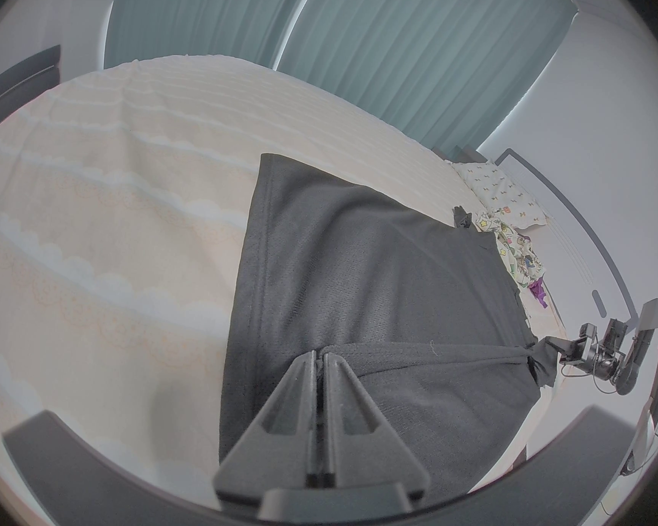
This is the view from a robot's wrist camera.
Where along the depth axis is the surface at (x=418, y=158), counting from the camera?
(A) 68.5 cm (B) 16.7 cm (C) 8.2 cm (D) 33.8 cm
A

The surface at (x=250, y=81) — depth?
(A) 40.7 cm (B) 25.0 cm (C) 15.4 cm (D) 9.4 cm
A

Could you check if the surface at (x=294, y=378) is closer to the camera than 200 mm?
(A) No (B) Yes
B

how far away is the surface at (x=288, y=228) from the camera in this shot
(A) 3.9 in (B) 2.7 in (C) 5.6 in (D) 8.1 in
C

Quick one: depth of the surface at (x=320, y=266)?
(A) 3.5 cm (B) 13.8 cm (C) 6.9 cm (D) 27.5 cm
B

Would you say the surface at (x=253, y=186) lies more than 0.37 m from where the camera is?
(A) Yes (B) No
B

